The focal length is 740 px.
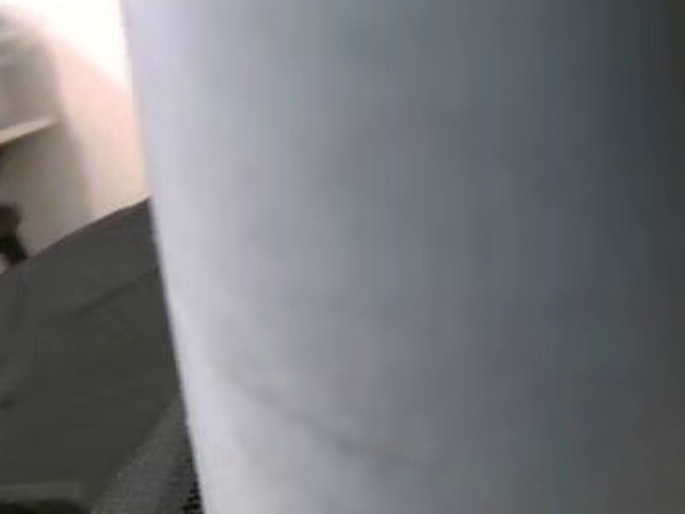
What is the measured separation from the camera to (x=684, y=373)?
0.047 metres

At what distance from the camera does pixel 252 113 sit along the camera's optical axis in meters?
0.047

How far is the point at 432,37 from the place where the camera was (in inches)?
1.60

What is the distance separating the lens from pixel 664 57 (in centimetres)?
3.9

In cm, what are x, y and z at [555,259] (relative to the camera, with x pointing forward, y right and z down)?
(4.4, 1.3, 0.0)

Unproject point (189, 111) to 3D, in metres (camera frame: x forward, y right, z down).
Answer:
(0.051, -0.011, -0.010)

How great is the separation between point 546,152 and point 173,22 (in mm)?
26

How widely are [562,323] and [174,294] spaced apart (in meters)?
0.033

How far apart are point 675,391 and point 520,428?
0.40 inches

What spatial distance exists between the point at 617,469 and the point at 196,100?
3.8cm

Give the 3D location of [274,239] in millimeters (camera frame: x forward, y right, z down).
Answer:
(50, -5, -1)

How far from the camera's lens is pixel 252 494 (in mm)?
61

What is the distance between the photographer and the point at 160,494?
0.071 m

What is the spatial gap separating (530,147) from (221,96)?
0.066ft

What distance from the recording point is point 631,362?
0.152 ft

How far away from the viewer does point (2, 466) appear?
402mm

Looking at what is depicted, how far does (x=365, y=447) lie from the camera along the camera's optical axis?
2.08 inches
